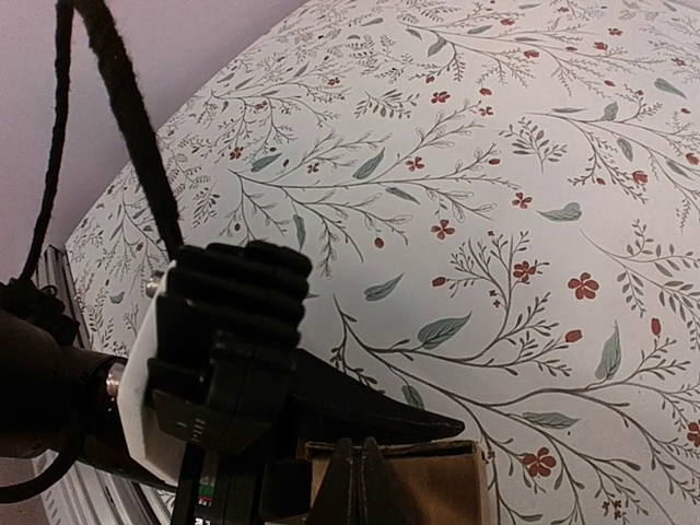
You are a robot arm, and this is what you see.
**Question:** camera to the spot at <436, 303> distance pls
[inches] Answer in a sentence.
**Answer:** The spot at <436, 303> is at a depth of 8.1 inches.

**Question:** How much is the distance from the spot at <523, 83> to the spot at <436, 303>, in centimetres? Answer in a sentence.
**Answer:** The Euclidean distance from the spot at <523, 83> to the spot at <436, 303> measures 20.6 centimetres.

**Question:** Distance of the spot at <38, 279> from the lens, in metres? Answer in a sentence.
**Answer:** In this image, the depth of the spot at <38, 279> is roughly 0.440 metres.

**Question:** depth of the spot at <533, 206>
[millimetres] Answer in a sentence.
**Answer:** The range from the camera to the spot at <533, 206> is 212 millimetres.

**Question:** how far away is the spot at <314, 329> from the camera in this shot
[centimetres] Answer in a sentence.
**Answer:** Relative to the camera, the spot at <314, 329> sits at a depth of 22.7 centimetres.

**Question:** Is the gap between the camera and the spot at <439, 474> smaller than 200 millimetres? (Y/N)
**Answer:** Y.

